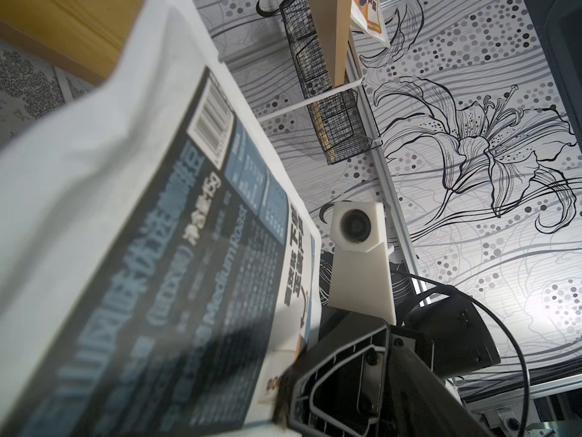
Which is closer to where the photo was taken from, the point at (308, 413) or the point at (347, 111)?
point at (308, 413)
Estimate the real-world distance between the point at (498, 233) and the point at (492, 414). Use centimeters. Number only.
41.1
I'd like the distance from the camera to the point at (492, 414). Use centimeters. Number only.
55.0
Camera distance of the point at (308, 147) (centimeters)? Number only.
72.8
